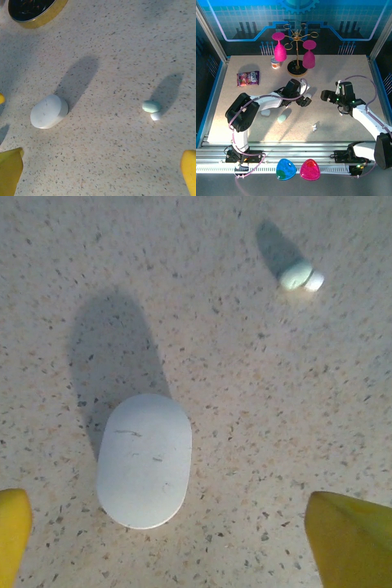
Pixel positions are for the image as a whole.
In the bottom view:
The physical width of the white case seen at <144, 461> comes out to 40 mm.
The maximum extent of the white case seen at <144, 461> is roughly 58 mm.
